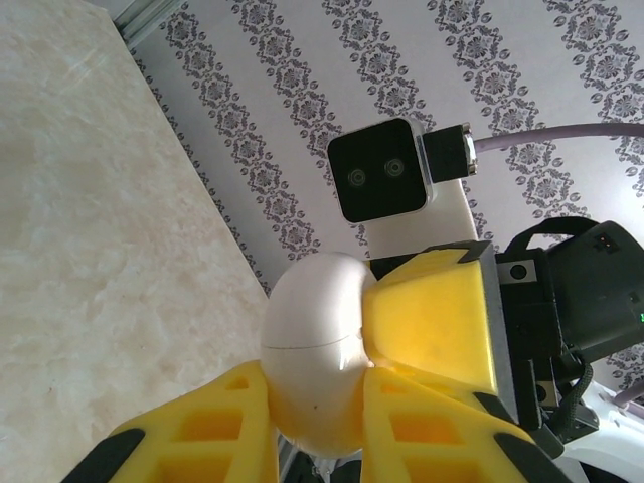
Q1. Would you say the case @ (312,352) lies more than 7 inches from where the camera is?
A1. No.

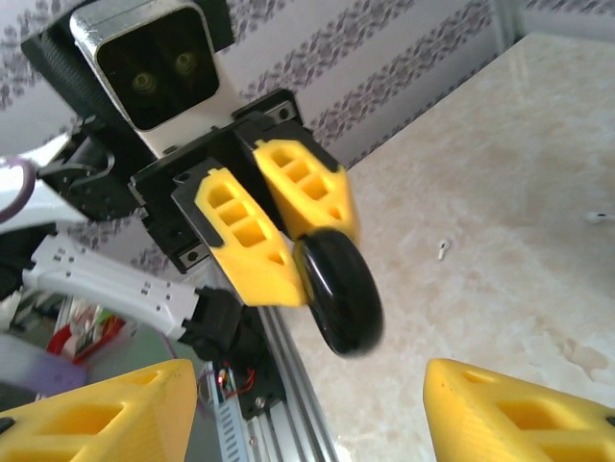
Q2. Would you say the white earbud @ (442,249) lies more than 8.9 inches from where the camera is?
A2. Yes.

